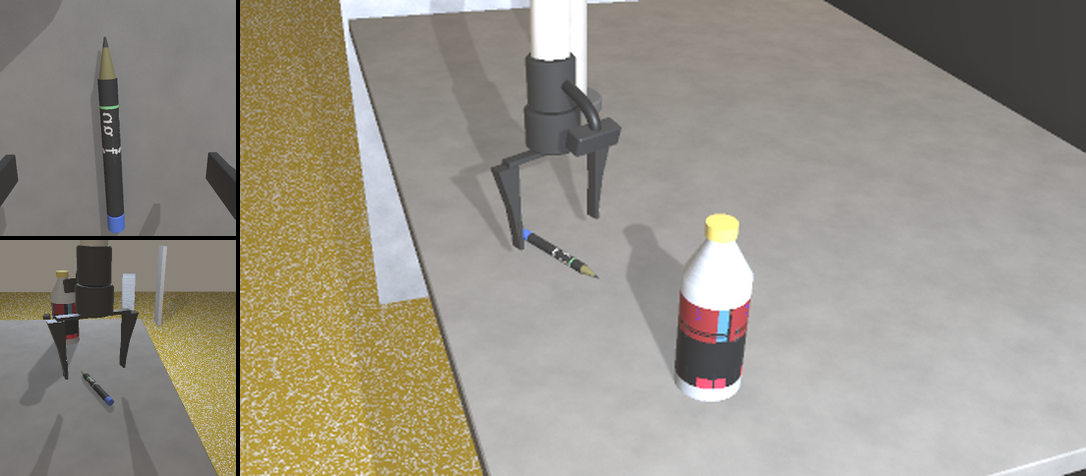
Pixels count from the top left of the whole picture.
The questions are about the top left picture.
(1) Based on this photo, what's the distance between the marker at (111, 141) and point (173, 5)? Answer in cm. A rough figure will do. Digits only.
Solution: 9
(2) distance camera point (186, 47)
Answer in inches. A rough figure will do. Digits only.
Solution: 6
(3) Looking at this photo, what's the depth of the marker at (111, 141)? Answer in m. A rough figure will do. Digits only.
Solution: 0.17
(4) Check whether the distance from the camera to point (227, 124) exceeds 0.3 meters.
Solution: no
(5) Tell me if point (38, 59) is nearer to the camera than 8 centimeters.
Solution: no
